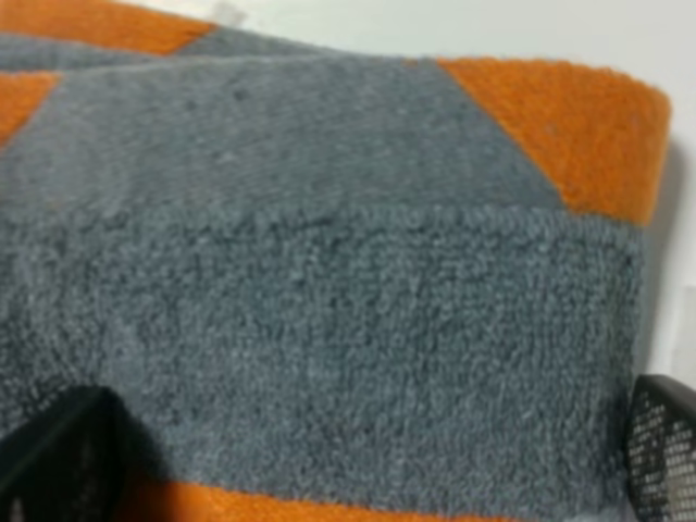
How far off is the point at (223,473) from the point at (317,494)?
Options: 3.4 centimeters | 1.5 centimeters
1.5 centimeters
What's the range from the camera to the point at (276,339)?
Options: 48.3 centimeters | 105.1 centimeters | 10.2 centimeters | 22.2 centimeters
10.2 centimeters
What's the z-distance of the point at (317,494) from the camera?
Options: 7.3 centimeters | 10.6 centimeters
10.6 centimeters
